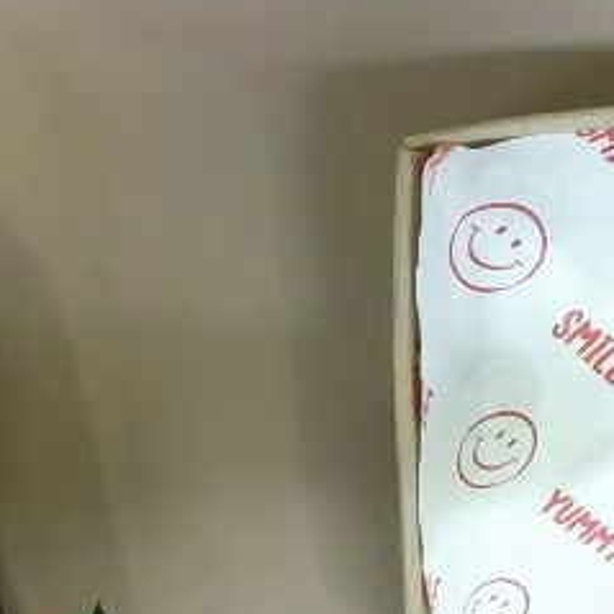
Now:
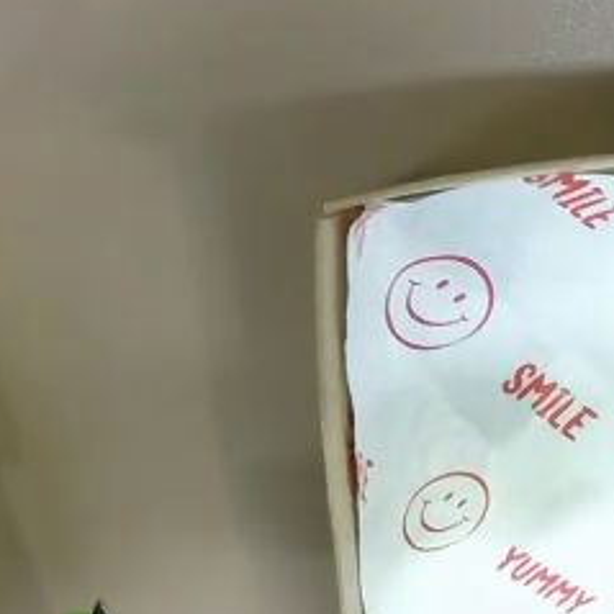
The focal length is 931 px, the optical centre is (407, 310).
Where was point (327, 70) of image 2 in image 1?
[403, 37]
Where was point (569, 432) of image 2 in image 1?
[611, 379]
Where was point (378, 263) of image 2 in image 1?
[447, 206]
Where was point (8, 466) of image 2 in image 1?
[92, 397]
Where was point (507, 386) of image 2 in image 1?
[556, 330]
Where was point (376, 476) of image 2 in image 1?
[436, 407]
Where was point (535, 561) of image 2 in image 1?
[578, 505]
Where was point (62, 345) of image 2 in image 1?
[152, 281]
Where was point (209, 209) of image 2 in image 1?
[294, 158]
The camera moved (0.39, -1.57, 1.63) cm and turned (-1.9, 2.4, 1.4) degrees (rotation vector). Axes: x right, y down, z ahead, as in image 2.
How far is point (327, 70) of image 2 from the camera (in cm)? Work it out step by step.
In image 1: (403, 37)
Lens distortion: too large to triangulate
Depth by eye ~ 13.8 cm
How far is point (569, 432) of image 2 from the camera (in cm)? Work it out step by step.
In image 1: (611, 379)
Lens distortion: small
Corrected for the turn = (611, 379) rotated by (1.9, -2.4, -1.4) degrees = (571, 343)
Parallax in y = 343 - 432 = -89 px
Pixels from centre = 343 - 310 = 33 px
Depth = (focal length * move down - pixels from centre * move ahead) / parallax = (931 * (-1.57) - 33 * 1.63) / (-89) = (-1461.67 - 53.79) / (-89) = -1515.46 / (-89) = 17.0 cm
